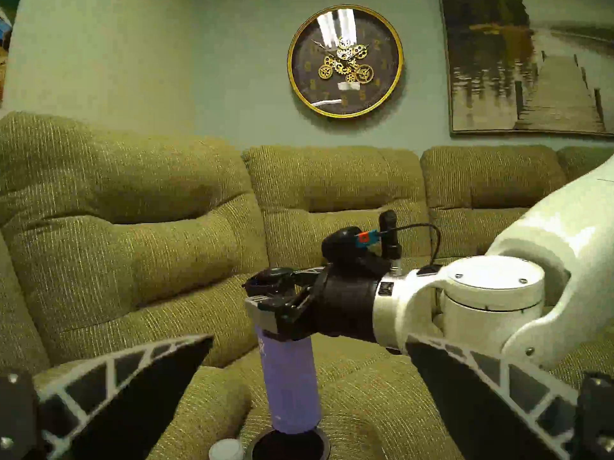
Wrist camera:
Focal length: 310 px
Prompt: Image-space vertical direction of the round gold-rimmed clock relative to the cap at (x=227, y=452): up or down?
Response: up

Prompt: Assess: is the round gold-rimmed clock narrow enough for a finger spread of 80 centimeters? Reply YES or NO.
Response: YES

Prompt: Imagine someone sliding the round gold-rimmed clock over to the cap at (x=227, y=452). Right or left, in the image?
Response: left

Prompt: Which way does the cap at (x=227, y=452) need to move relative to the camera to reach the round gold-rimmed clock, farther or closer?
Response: farther

